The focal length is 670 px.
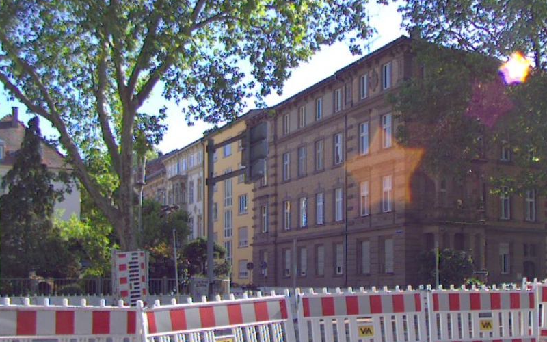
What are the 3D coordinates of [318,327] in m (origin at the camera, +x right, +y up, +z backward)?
(1.66, -5.51, -24.12)

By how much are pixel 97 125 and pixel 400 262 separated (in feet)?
69.6

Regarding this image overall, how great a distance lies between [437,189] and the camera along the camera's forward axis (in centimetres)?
4425

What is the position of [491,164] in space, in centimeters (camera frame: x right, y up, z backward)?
(1433, 36, -4452)

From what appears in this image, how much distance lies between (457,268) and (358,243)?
313 inches

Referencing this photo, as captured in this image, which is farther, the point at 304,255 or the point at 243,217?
the point at 243,217

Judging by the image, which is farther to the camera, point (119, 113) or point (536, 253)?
point (536, 253)

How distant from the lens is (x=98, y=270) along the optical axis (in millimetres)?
27917

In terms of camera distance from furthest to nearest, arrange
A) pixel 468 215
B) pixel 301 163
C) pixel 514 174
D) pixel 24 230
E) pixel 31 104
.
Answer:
pixel 301 163 > pixel 468 215 > pixel 514 174 > pixel 24 230 > pixel 31 104

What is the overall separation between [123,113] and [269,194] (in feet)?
109

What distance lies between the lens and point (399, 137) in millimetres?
34395

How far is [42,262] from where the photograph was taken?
23201mm

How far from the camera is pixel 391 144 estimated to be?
40.0 meters

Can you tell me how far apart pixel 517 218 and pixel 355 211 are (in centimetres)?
1159

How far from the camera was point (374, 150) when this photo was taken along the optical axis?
137ft

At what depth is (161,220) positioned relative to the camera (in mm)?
30940

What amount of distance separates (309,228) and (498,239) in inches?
513

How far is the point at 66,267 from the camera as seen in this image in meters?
26.1

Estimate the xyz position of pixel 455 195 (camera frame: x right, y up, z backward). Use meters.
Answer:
(10.64, -1.38, -39.40)

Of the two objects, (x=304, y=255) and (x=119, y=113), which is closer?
(x=119, y=113)

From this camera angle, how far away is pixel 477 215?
39.7 meters

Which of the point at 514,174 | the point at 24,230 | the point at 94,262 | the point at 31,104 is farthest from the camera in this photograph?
the point at 514,174

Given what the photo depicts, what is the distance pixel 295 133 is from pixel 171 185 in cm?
2907
